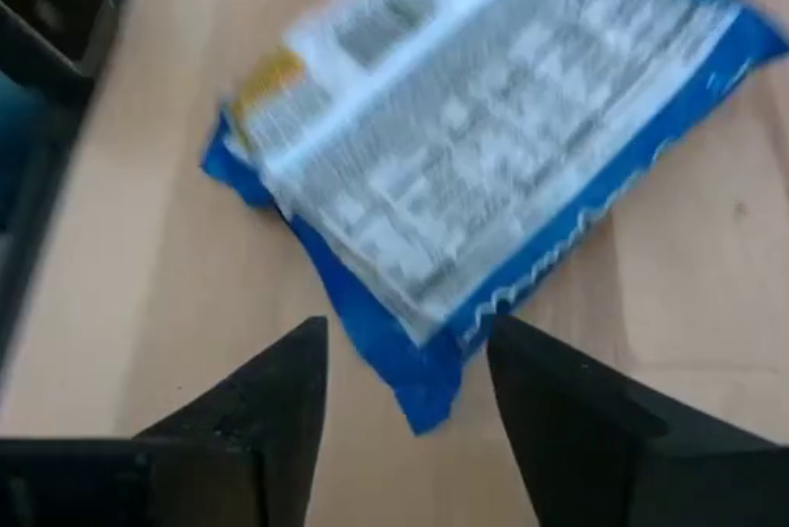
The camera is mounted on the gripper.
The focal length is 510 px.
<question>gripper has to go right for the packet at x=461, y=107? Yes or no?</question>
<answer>yes</answer>
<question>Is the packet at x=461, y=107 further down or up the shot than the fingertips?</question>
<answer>up</answer>
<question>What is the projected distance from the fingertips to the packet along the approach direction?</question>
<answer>about 1.6 inches</answer>
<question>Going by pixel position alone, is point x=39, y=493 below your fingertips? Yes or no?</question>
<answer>yes</answer>
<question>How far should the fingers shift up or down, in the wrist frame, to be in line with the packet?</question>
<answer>up by 1.7 inches</answer>
